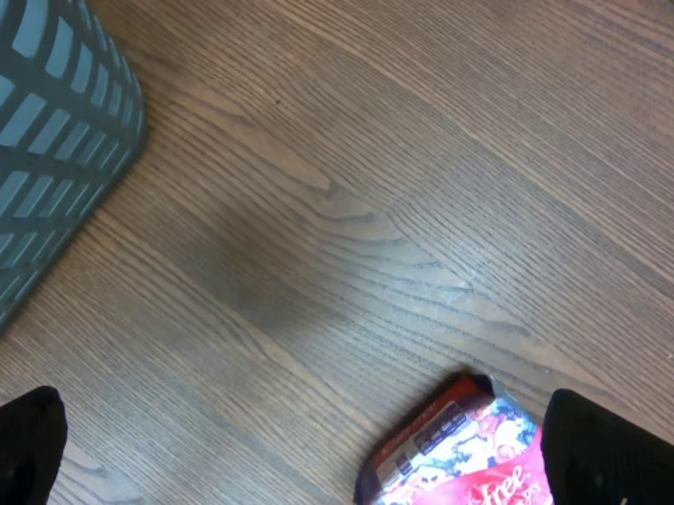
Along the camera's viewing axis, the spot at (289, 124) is 13.6 inches out.
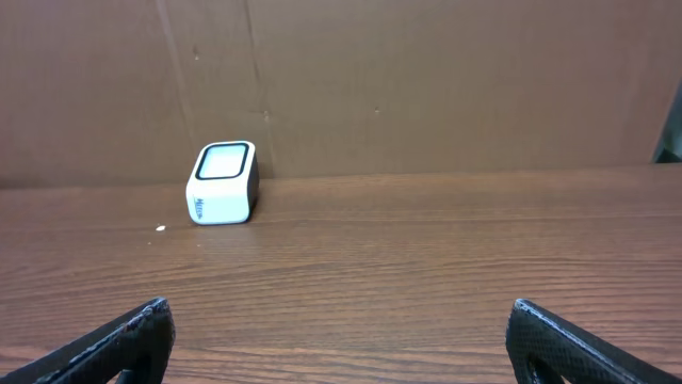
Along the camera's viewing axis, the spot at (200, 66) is 22.8 inches out.
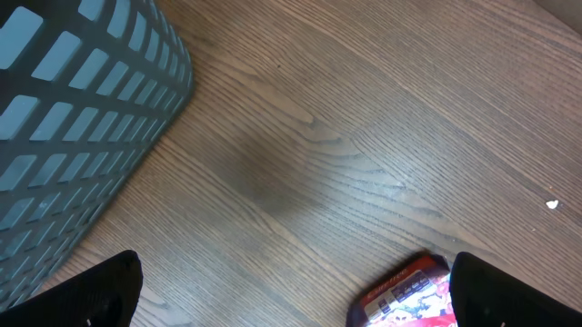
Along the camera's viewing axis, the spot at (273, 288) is 13.8 inches out.
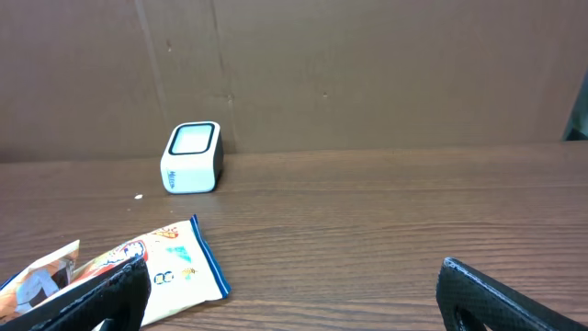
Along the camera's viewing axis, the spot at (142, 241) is 14.0 inches out.
